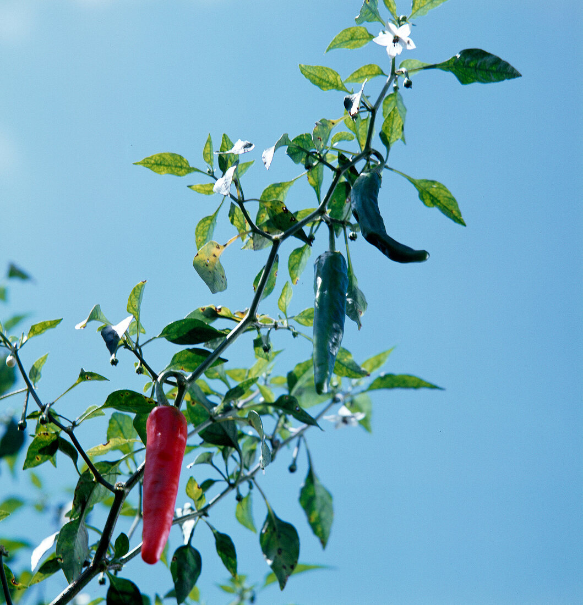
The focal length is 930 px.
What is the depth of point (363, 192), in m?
0.540
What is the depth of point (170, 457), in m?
0.527
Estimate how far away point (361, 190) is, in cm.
54.2
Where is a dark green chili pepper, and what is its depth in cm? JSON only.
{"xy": [328, 314], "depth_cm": 53.8}
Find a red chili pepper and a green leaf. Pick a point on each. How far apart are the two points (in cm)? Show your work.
Red chili pepper: at (161, 477), depth ~ 52.3 cm
Green leaf: at (478, 67), depth ~ 57.9 cm
Difference in the image plane ~ 31.0 cm
Depth difference = 57.9 - 52.3 = 5.6 cm
Distance = sqrt(difference in the image plane**2 + depth difference**2) = sqrt(31.0**2 + 5.6**2) = 31.5 cm
